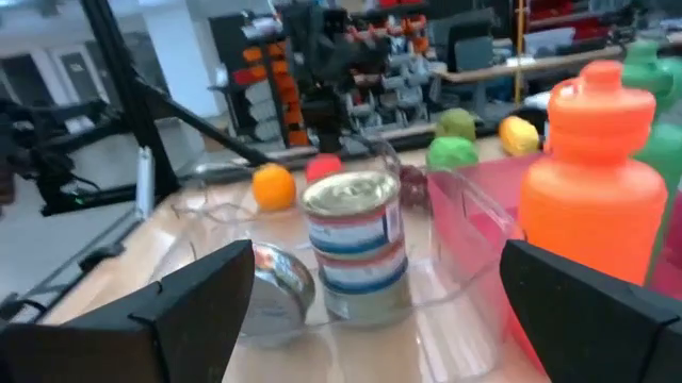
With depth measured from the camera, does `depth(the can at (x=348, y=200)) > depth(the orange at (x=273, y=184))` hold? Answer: No
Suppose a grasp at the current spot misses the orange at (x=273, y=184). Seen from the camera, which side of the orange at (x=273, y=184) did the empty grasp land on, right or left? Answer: Right
